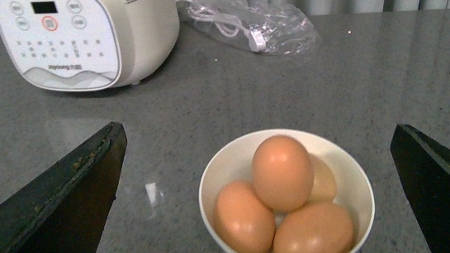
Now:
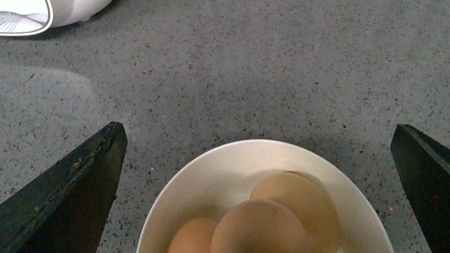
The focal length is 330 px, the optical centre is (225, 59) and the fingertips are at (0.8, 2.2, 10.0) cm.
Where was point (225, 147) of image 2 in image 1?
[251, 135]
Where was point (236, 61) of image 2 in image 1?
[252, 104]
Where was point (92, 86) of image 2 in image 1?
[145, 123]
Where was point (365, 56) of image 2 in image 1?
[346, 97]
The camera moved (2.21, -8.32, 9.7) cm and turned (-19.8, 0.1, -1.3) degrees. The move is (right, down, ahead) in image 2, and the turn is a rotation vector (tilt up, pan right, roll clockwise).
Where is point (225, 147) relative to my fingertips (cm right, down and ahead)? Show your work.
Same point in image 1: (251, 135)
Lens distortion: small
With the camera's turn undone = (251, 135) rotated by (19.8, -0.1, 1.3) degrees = (250, 20)
Shift in y = 20 - 147 = -127 px
Pixels from centre = 20 - 59 = -39 px
Depth = (focal length · move down - pixels from centre · move ahead) / shift = (330 · (-8.32) - (-39) · 9.7) / (-127) = (-2745.6 - (-378.3)) / (-127) = -2367.3 / (-127) = 18.6 cm
Right of the camera = (x - centre x) · depth / focal length = (225 - 225) · 18.6 / 330 = 0.0 cm
Down from the camera = (y - centre y) · depth / focal length = (147 - 59) · 18.6 / 330 = 5.0 cm
Offset = (right, down, depth) - fingertips = (0.0, 5.0, 18.6) - (0.8, 2.2, 10.0) = (-0.8, 2.8, 8.6) cm
Is that point where the fingertips would close? no
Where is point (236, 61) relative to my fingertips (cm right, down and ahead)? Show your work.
Same point in image 1: (252, 104)
Lens distortion: small
With the camera's turn undone = (252, 104) rotated by (19.8, -0.1, 1.3) degrees = (252, -11)
Shift in y = -11 - 61 = -72 px
Pixels from centre = -11 - 59 = -70 px
Depth = (focal length · move down - pixels from centre · move ahead) / shift = (330 · (-8.32) - (-70) · 9.7) / (-72) = (-2745.6 - (-679)) / (-72) = -2066.6 / (-72) = 28.7 cm
Right of the camera = (x - centre x) · depth / focal length = (236 - 225) · 28.7 / 330 = 1.0 cm
Down from the camera = (y - centre y) · depth / focal length = (61 - 59) · 28.7 / 330 = 0.2 cm
Offset = (right, down, depth) - fingertips = (1.0, 0.2, 28.7) - (0.8, 2.2, 10.0) = (0.2, -2.0, 18.7) cm
Is that point where the fingertips would close? no
